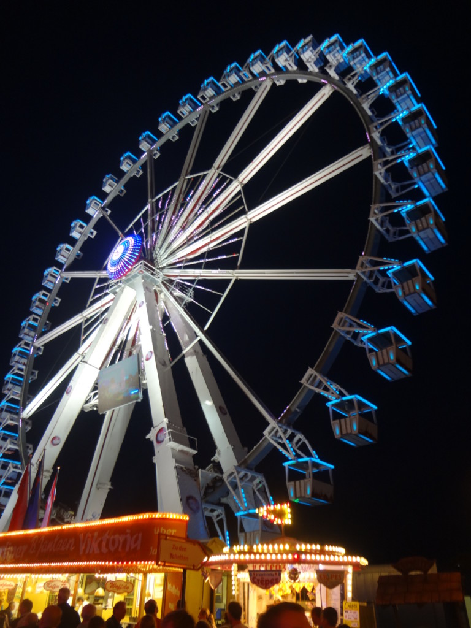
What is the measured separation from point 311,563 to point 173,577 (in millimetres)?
2937

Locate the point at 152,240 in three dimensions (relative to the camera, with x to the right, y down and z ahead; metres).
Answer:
(-3.19, -2.84, 18.47)

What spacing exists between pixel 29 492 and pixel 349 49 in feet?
55.8

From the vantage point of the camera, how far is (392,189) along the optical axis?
14.2 m

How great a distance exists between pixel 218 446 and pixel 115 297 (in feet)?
23.6

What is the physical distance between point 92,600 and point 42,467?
568 centimetres

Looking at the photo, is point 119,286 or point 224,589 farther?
point 119,286

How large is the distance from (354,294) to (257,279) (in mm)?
3427

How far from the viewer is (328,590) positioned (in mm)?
11352

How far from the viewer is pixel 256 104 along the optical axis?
17.1 m

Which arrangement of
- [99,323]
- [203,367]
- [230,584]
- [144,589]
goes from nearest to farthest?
[144,589] < [230,584] < [203,367] < [99,323]

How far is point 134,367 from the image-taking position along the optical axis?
1465cm

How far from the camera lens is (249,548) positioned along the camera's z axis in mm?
10508

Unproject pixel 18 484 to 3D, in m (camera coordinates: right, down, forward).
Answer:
(-7.28, 5.72, 16.11)

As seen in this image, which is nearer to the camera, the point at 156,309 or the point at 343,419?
the point at 343,419

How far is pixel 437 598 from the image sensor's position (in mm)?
11383

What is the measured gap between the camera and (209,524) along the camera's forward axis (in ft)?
90.3

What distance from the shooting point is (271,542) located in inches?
415

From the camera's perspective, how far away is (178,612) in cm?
307

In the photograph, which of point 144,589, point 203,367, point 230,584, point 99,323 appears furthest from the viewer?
point 99,323

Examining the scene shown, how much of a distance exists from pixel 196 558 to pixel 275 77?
49.4 ft

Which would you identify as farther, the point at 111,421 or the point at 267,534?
the point at 111,421

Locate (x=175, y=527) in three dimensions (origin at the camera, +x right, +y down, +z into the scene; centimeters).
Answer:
(-123, 435, 980)
